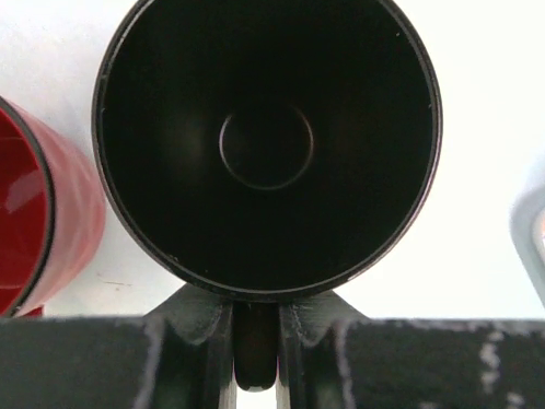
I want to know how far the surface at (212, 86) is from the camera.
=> 0.135 m
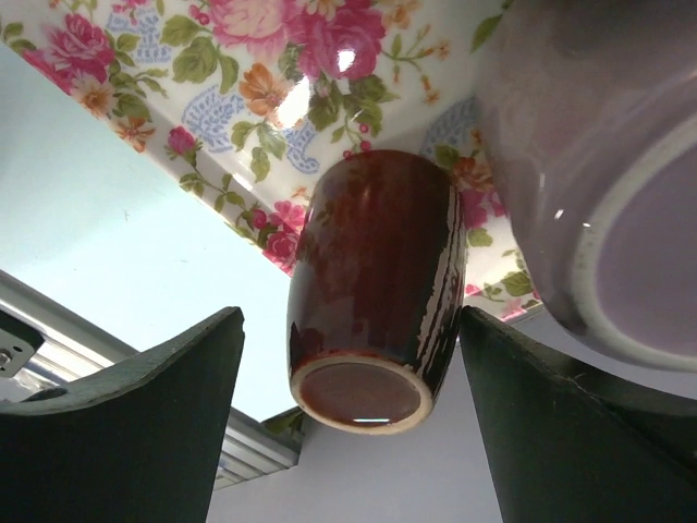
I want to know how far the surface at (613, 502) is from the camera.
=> 0.066 m
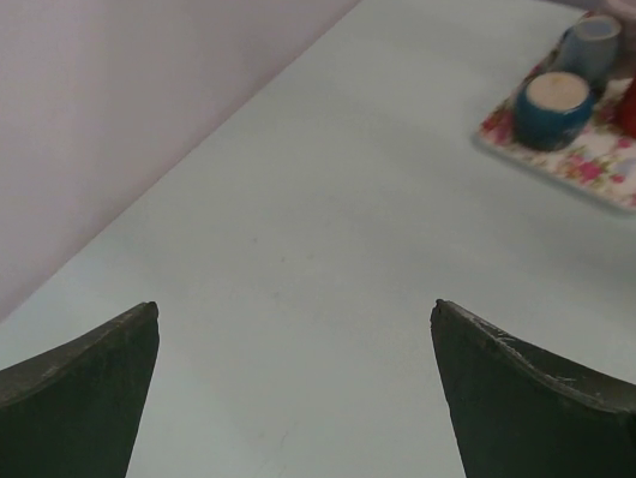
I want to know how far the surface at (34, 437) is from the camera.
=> 0.077 m
